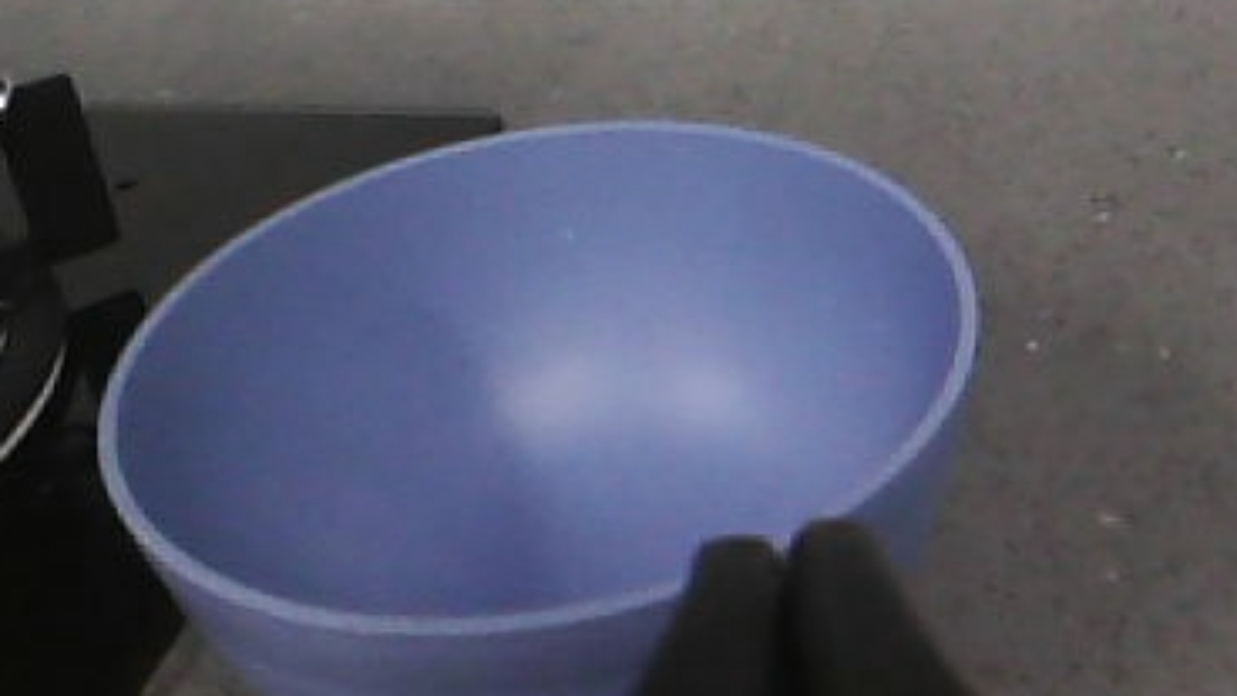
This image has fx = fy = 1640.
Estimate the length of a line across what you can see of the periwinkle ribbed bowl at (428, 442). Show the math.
True size ≈ 14.7 cm
Edges: (203, 630), (908, 191)
Size in pixels = sqrt((908 - 203)^2 + (630 - 191)^2) = 831 px
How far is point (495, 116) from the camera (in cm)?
50.8
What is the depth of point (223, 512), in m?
0.290
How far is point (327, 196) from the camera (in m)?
0.335
